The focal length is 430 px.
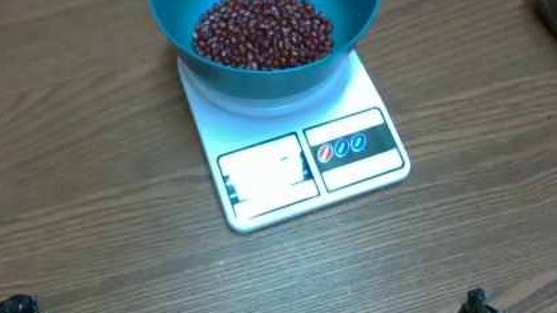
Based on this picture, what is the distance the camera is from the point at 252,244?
0.333 m

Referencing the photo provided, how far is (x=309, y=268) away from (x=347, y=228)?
44 mm

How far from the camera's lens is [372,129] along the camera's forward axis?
35.8 centimetres

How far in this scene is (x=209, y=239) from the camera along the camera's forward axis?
0.333 meters

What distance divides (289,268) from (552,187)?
226 mm

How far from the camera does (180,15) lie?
348 millimetres

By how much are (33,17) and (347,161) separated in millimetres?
341

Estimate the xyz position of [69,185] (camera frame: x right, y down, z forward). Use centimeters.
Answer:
(-17.2, 2.4, 34.7)

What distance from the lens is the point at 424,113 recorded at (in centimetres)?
38.9

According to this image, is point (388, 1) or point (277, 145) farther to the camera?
point (388, 1)

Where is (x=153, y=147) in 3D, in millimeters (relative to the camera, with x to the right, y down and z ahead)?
(-107, -8, 365)

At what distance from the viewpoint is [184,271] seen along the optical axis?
322 mm

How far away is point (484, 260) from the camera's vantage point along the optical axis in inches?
13.21

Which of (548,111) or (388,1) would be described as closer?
(548,111)

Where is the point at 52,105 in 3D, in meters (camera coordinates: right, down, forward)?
(-0.204, -0.046, 0.379)

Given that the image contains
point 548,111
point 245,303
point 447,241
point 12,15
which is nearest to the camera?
point 245,303

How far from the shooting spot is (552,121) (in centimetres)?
39.1

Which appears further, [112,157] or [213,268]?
[112,157]

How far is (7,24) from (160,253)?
289mm

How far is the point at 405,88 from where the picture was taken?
400 mm

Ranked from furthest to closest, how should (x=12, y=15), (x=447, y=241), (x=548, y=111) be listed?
1. (x=12, y=15)
2. (x=548, y=111)
3. (x=447, y=241)

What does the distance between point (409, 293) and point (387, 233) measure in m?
0.047

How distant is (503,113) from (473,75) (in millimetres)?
45
